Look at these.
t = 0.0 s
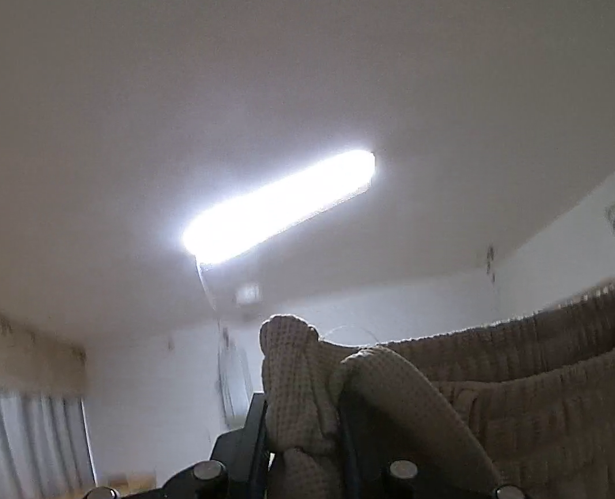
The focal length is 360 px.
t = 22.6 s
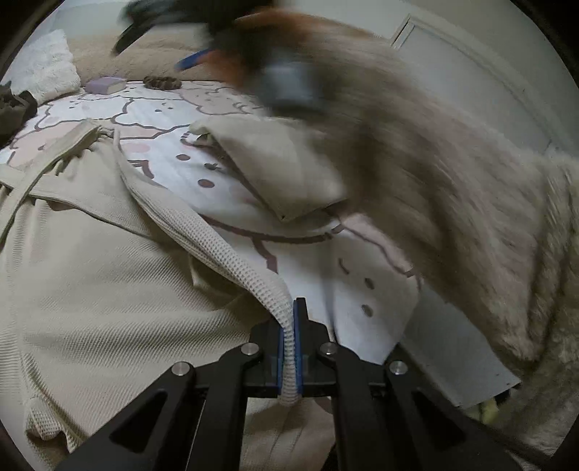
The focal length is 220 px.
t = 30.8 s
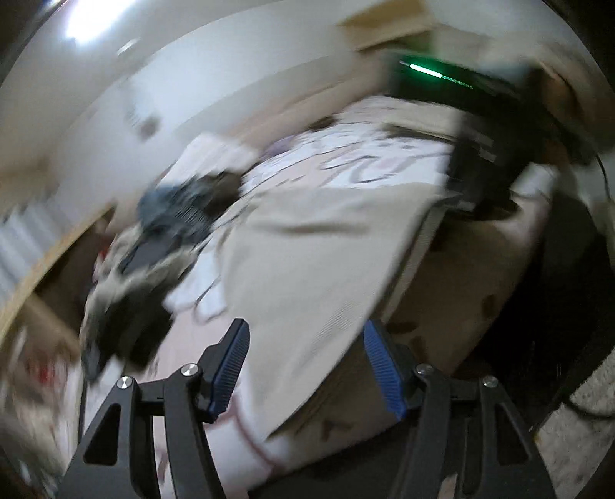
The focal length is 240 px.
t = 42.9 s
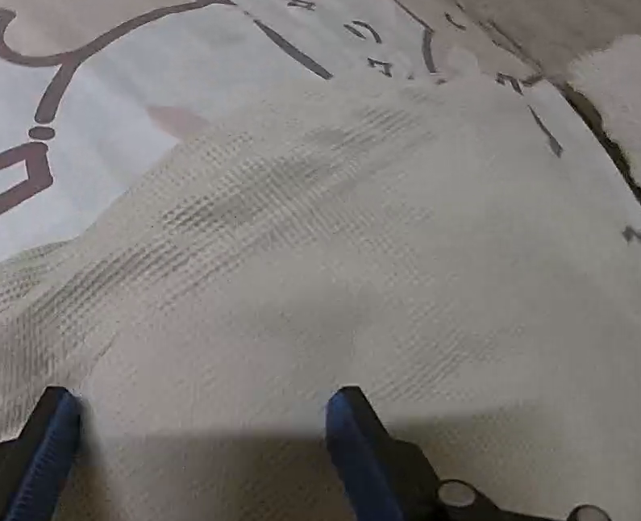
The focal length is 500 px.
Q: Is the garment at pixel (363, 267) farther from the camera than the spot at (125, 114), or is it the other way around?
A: the spot at (125, 114)
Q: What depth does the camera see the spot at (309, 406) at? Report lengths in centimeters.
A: 14.1 centimetres
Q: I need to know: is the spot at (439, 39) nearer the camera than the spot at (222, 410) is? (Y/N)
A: N
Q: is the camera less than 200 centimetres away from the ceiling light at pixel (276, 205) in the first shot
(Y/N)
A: Y
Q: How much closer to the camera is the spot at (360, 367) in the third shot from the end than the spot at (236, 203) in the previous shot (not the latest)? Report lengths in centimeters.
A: 65.2 centimetres
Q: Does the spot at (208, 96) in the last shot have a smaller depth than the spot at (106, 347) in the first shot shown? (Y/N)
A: Y
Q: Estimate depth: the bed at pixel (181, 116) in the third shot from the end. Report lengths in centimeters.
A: 42.5 centimetres
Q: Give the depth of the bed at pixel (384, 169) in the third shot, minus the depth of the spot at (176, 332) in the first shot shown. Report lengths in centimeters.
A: -103.4 centimetres
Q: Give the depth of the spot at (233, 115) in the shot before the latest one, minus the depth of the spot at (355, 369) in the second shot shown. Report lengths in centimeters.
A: 110.0 centimetres
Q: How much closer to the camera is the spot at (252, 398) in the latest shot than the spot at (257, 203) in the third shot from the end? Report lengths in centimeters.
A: 17.1 centimetres
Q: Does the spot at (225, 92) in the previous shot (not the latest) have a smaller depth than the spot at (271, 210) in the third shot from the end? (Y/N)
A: N
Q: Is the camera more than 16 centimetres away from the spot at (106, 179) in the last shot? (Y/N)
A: Y
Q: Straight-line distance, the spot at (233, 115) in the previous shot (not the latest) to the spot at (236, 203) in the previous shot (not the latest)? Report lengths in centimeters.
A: 84.8 centimetres
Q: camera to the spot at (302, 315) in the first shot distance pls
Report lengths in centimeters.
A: 157.8 centimetres
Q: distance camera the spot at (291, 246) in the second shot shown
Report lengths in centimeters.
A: 27.8 centimetres
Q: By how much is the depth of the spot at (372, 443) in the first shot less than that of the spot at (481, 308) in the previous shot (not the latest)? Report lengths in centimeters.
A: 9.9 centimetres
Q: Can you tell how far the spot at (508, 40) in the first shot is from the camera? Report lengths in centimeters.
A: 49.8 centimetres
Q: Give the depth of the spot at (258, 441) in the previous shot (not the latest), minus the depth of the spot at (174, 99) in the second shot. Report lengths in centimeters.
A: -31.5 centimetres
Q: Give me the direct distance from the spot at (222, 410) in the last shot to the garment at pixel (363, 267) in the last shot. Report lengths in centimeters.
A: 7.1 centimetres
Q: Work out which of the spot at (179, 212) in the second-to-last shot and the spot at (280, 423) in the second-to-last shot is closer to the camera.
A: the spot at (280, 423) in the second-to-last shot
